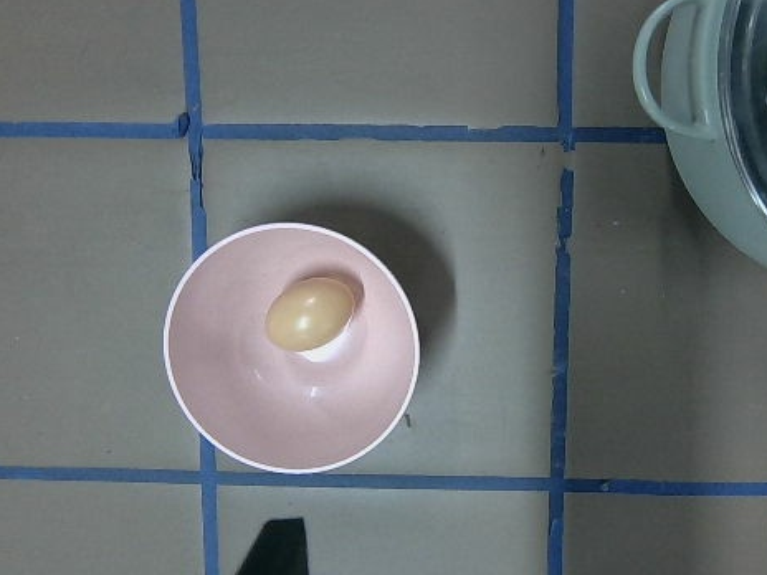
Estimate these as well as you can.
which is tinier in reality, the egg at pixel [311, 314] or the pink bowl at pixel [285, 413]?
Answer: the egg
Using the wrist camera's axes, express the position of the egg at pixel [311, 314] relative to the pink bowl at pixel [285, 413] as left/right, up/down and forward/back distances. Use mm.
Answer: right: 22 millimeters, up: 65 millimeters and back: 22 millimeters
